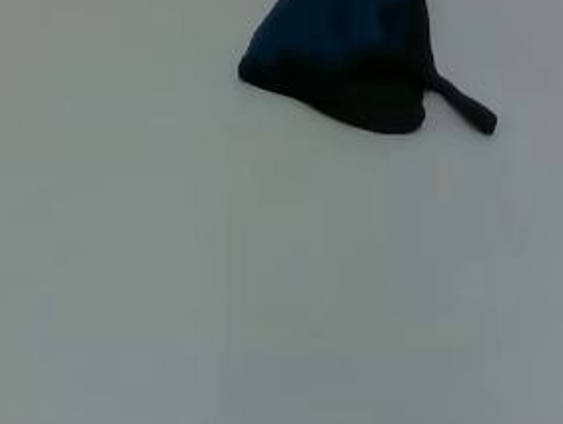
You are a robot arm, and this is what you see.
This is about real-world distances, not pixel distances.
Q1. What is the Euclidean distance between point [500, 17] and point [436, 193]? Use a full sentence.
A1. Point [500, 17] and point [436, 193] are 12.6 centimetres apart.

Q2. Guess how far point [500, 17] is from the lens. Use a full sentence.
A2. The distance from the camera to point [500, 17] is 66.9 centimetres.

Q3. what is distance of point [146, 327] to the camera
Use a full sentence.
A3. Point [146, 327] sits 54.0 centimetres from the camera.

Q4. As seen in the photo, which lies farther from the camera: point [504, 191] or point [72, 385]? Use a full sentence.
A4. In terms of distance to the camera, between point [504, 191] and point [72, 385] the larger belongs to point [504, 191].

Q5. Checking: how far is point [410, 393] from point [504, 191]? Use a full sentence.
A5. The distance from point [410, 393] to point [504, 191] is 12.3 centimetres.

